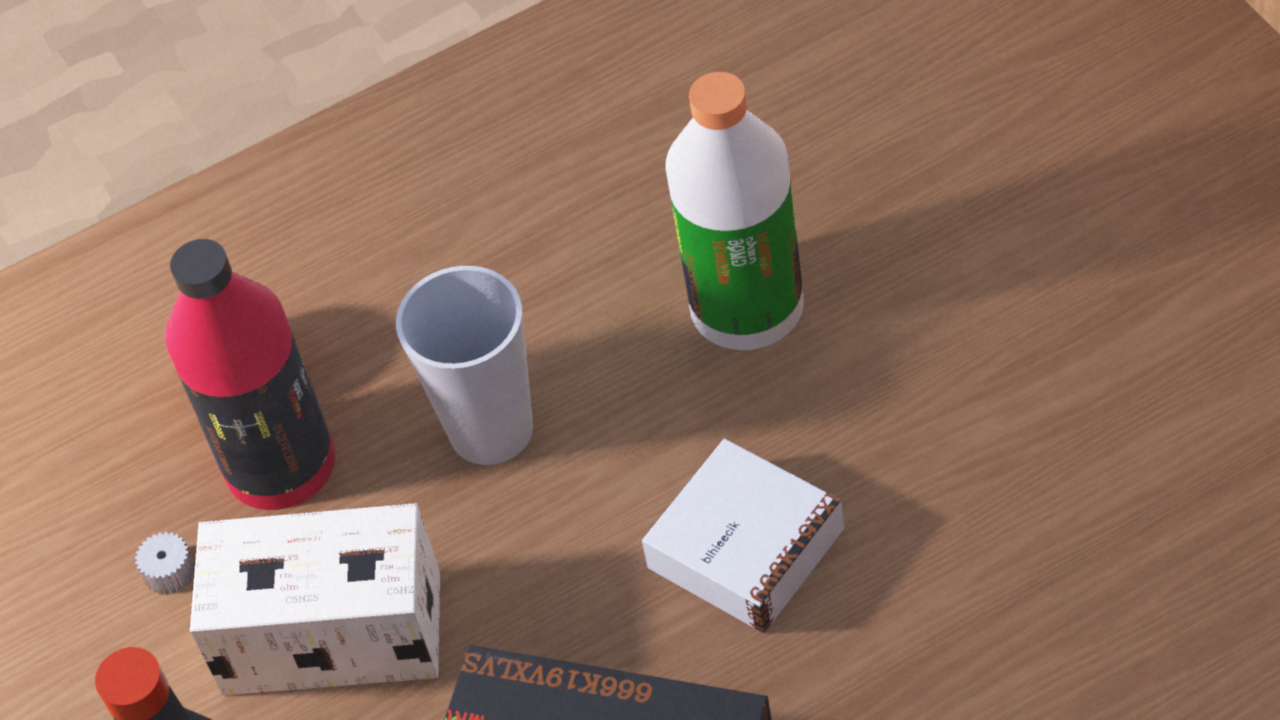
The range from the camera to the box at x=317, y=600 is one hundred forty-three centimetres.
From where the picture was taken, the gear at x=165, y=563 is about one hundred fifty-two centimetres away.
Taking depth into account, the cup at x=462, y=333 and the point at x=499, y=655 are twenty-one centimetres apart.
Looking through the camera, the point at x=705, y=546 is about one hundred forty-seven centimetres away.
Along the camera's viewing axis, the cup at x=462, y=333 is one hundred fifty-four centimetres out.
